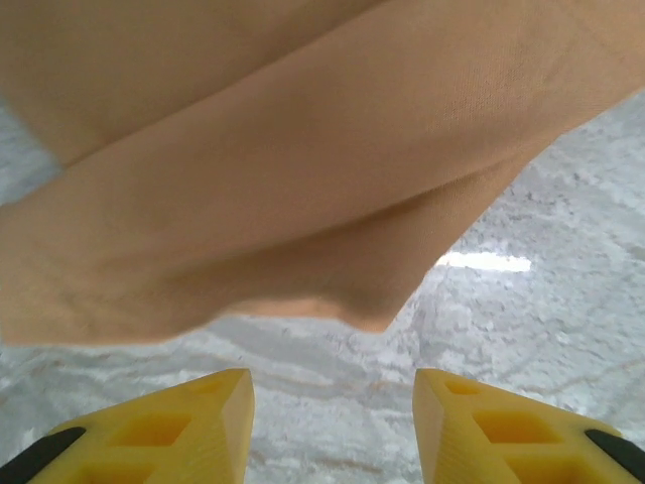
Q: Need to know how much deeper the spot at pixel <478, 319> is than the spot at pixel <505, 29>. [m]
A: 0.036m
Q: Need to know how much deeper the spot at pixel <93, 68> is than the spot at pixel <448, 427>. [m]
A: 0.027m
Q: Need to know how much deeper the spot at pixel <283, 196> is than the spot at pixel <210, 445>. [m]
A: 0.040m
